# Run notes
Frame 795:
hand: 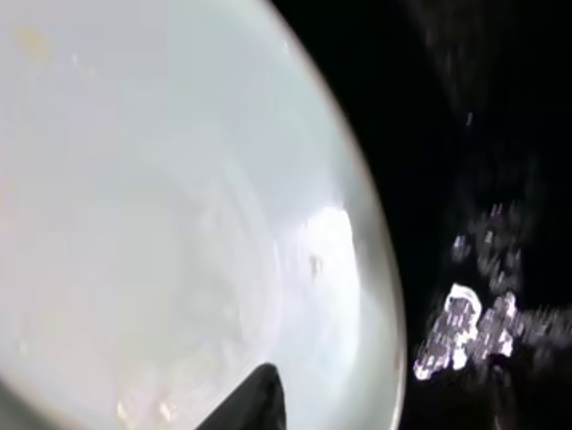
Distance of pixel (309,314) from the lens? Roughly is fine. About 120 millimeters.
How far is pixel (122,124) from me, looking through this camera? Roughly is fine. Roughly 128 millimeters from the viewpoint.
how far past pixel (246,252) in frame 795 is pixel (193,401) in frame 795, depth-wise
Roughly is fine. My estimate is 28 millimeters.
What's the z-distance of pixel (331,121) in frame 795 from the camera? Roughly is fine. Pixel (331,121) in frame 795 sits about 101 millimeters away.
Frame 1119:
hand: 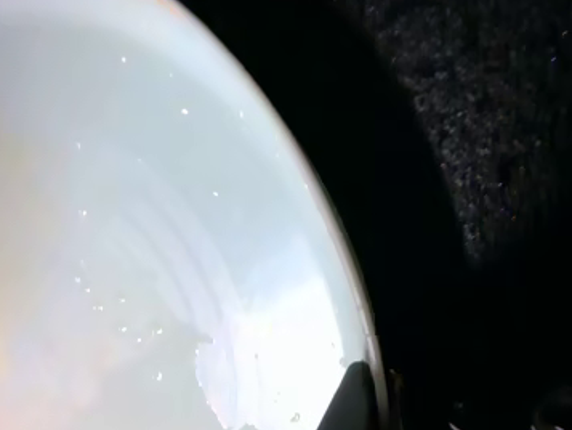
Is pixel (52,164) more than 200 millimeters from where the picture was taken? No
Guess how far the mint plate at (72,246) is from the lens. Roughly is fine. Looks like 125 millimeters.
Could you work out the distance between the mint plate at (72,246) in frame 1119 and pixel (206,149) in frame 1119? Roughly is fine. It's about 43 millimeters.
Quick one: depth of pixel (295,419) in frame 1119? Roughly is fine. Depth: 108 millimeters.
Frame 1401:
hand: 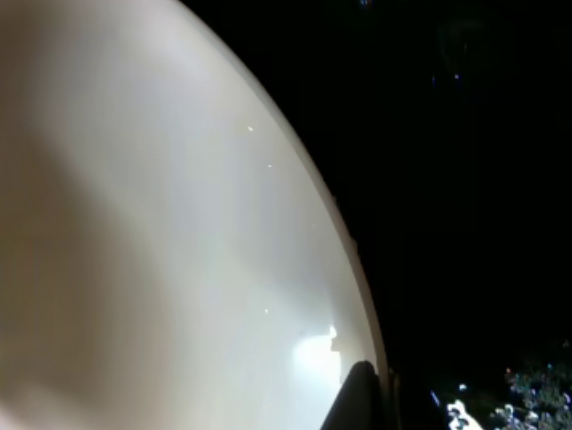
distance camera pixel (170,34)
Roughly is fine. That's 107 millimeters.
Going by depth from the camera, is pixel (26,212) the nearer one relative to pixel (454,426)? No
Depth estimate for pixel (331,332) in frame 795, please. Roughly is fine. 119 millimeters.
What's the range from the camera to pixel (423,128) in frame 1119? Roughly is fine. Maybe 89 millimeters.
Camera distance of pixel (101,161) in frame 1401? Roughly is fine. The camera is 121 millimeters from pixel (101,161) in frame 1401.
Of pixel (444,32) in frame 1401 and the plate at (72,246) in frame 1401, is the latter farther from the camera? Yes
